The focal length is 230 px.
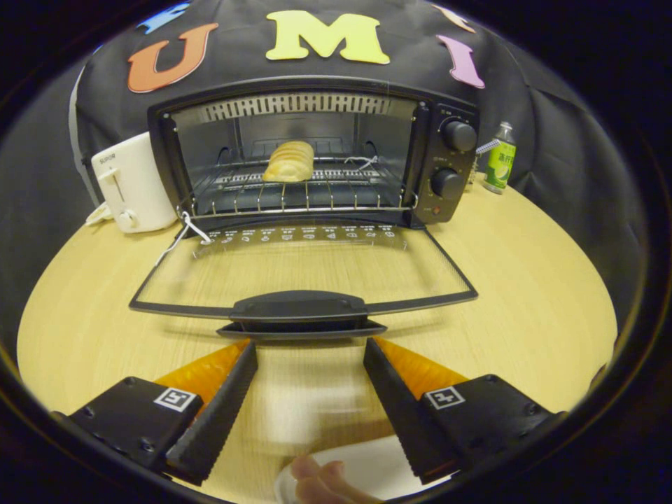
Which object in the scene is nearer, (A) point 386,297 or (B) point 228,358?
(B) point 228,358

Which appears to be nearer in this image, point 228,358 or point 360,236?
point 228,358

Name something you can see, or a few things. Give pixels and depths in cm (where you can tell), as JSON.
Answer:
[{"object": "white plate", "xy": [369, 469]}, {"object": "wire rack", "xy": [306, 193]}, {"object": "black toaster oven", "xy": [445, 161], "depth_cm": 17.6}, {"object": "green bottle", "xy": [500, 159]}, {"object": "pale bread roll", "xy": [289, 162]}, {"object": "white toaster", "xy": [130, 183], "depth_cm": 16.3}]

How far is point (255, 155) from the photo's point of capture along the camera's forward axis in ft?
1.059

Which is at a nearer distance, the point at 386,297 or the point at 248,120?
the point at 386,297

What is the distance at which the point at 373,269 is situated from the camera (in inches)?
7.56

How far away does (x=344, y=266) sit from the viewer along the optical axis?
0.194 m

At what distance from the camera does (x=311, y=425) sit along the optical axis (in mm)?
91

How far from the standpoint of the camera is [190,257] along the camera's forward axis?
0.195 meters

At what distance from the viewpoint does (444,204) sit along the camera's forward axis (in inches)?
8.44

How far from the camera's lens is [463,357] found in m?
0.126

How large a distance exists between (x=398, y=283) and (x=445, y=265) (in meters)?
0.059

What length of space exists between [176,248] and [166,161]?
110mm

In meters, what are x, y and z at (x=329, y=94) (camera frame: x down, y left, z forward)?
(-0.137, 0.001, 0.134)

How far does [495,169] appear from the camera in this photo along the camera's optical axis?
13.95 inches

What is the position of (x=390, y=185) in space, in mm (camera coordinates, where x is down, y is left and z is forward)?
(-84, -61, 238)

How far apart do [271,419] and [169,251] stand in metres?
0.207

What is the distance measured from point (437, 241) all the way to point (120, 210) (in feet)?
1.225
